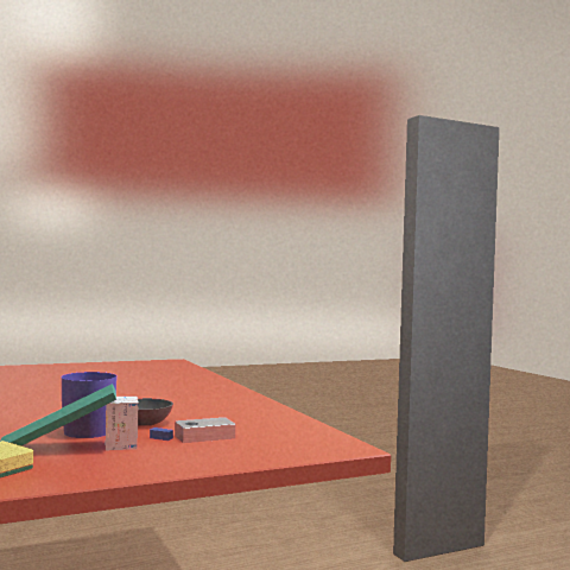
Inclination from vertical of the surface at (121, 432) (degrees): 0°
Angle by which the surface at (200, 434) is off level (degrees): 90°
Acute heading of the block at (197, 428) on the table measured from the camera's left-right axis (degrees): 26°
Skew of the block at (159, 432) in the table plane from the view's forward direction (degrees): 72°
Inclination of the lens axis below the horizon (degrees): 2°
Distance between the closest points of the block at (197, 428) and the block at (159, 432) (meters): 0.007 m
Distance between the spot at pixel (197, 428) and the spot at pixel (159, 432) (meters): 0.064 m
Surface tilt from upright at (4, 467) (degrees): 1°
